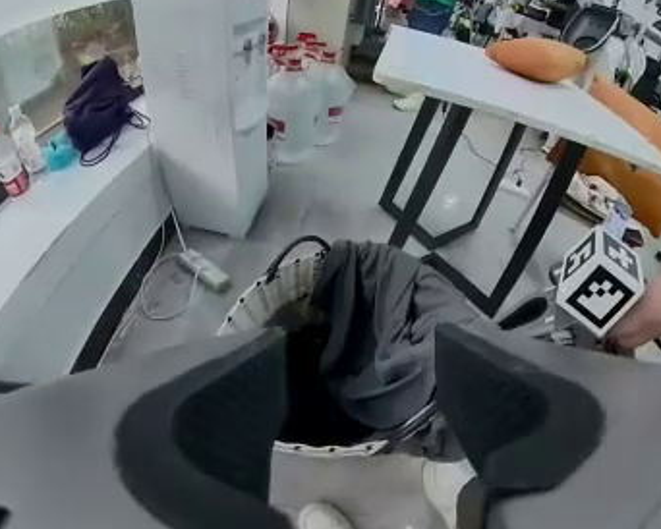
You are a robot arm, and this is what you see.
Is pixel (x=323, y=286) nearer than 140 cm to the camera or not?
yes

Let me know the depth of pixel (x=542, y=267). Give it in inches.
46.1 in

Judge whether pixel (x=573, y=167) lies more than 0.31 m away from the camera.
yes

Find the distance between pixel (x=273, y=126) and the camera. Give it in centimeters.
122.1 cm

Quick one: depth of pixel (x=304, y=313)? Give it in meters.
0.715 m

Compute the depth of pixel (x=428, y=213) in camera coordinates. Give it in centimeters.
128.3 cm

